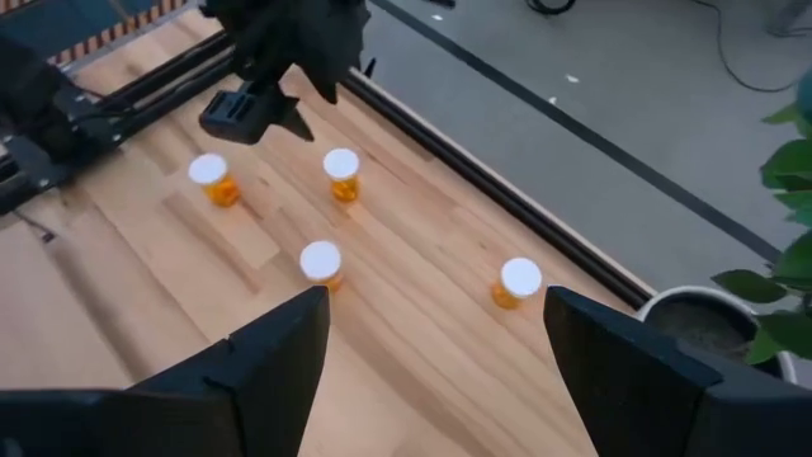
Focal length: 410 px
Input: Hey, are your fingertips off to the left of the white plant pot seen at (678, 291)? Write 1 for yes and 0 for no.
Output: 1
Input: Quick check: if the gripper pushes 300 mm straight ahead, do the fingertips go beyond the white plant pot seen at (678, 291)? Write 1 for yes and 0 for no.
Output: 1
Input: Which is it in the photo: is the white plant pot seen at (678, 291) to the left or to the right of the round white cap seen at (343, 164)?
Output: right
